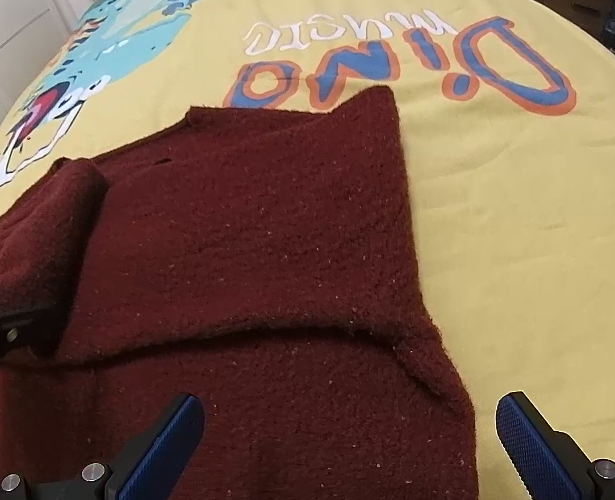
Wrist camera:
distance from camera to the surface at 319,50 in cm? Answer in a sentence.
The surface at 319,50 is at a depth of 35.1cm.
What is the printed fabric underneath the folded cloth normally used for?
It is normally used to cover a bed or similar soft furnishing.
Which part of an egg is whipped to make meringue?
The egg white
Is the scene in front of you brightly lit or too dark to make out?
Lit well enough to see clearly
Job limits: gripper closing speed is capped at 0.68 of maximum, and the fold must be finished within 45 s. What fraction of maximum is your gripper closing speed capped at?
It is capped at 0.68 of maximum.
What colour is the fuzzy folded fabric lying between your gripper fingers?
It is a dark maroon red.
